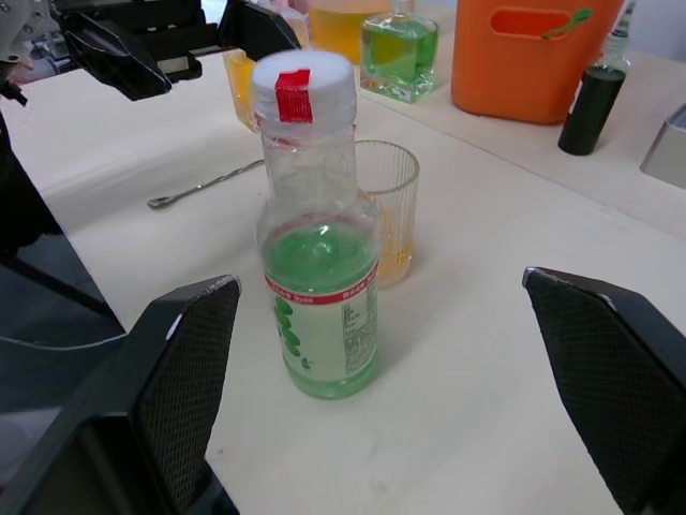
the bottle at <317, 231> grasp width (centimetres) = 6
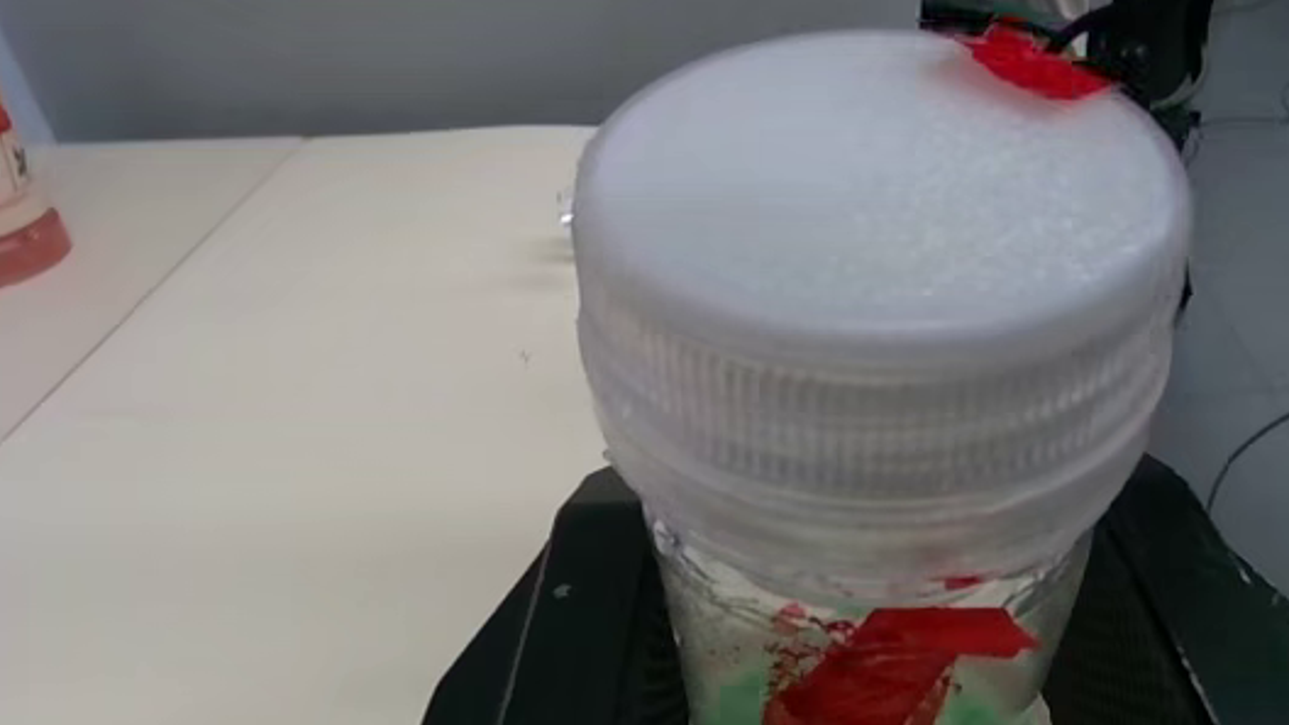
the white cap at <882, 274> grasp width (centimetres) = 4
